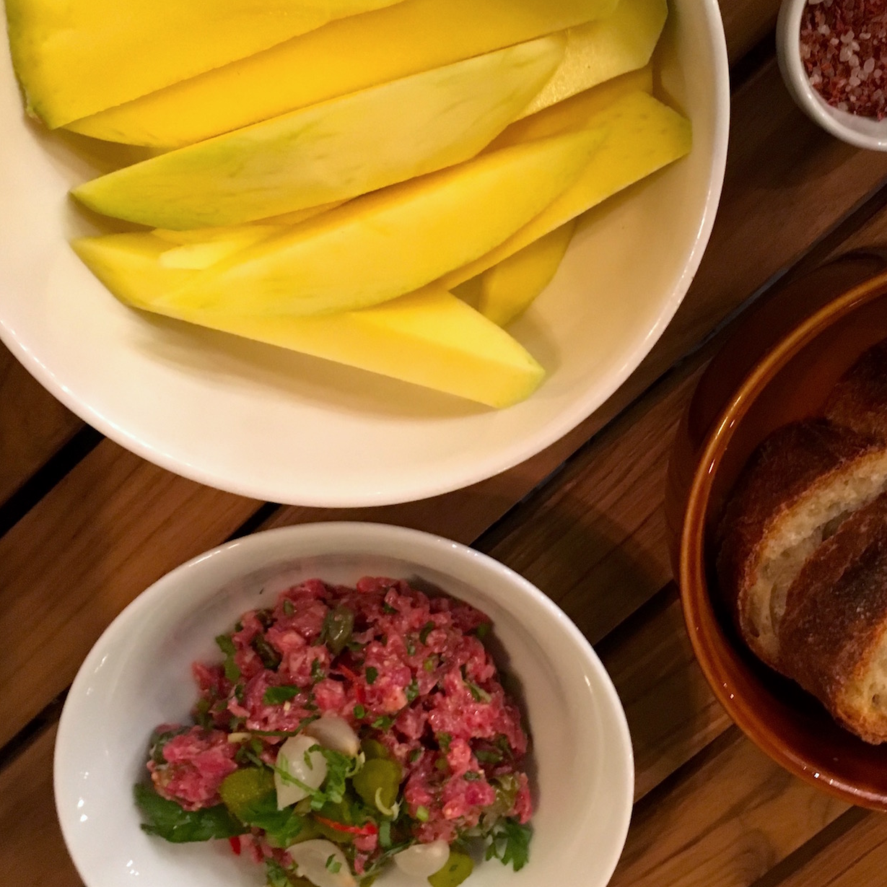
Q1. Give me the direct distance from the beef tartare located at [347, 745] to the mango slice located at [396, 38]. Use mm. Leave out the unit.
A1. 162

